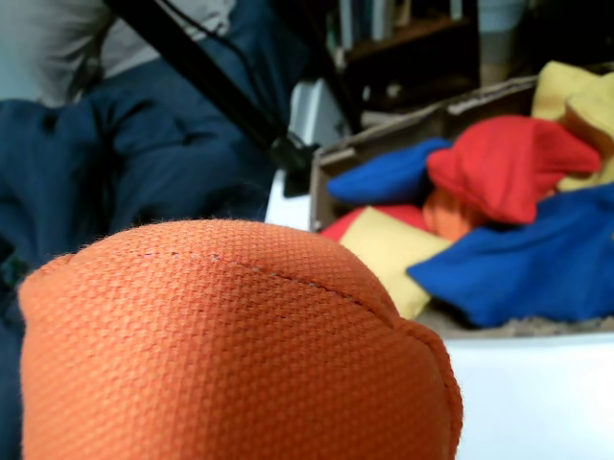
[request] How far back from the lens is the point at (467, 143)? No need to be exact.
[reply] 18 cm
[request] How big is the depth gap between the point at (76, 58) and the point at (461, 249)? No need to be exact.
[reply] 69 cm
[request] What's the depth of the point at (46, 149) in this frame? No need to be exact.
[reply] 53 cm
[request] how far away is the point at (46, 149) from the point at (467, 143)
No need to be exact.
[reply] 62 cm
[request] What depth does the camera see the point at (431, 211) at? No need to be exact.
[reply] 23 cm
[request] The point at (93, 232) vs the point at (404, 133), which is nearer the lens?
[reply] the point at (404, 133)
